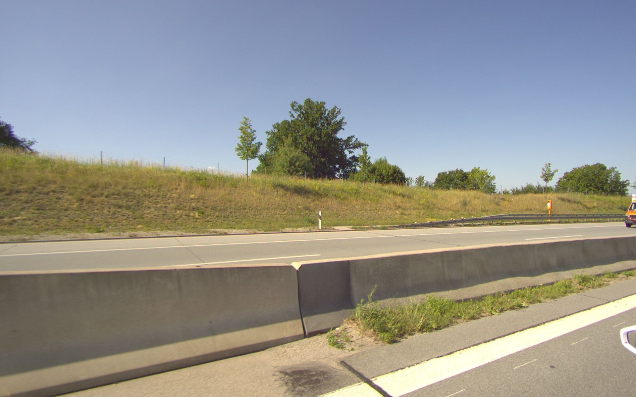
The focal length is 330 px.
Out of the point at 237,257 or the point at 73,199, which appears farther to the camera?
the point at 73,199

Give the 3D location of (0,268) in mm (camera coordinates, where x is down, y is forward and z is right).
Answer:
(1448, 7216, -7072)

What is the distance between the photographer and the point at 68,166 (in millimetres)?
19963

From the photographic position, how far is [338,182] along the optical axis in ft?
104

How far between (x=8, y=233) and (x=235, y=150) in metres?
14.7

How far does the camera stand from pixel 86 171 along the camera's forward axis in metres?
20.3

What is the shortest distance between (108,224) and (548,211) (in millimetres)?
38454

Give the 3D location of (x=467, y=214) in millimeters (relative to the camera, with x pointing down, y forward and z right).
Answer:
(1246, 31156, 14073)

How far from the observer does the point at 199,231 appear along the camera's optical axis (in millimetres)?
15882

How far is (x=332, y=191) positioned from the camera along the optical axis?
27323 mm

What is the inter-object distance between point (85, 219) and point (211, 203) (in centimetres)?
656

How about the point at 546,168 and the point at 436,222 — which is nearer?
the point at 436,222

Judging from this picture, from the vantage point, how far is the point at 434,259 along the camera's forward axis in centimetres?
507

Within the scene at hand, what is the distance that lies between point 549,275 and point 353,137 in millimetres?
61885

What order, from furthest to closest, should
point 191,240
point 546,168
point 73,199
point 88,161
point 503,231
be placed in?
point 546,168 > point 88,161 > point 503,231 > point 73,199 > point 191,240

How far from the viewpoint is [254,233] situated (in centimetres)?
1537

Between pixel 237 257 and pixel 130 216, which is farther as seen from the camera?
pixel 130 216

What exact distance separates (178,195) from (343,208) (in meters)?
11.8

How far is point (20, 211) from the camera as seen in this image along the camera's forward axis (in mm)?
15279

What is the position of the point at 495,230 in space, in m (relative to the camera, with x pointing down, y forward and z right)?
(1.69, 19.30, 10.36)

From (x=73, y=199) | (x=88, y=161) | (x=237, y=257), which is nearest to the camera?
(x=237, y=257)

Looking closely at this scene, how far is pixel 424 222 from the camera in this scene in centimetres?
2418

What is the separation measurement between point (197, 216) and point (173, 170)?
740 cm
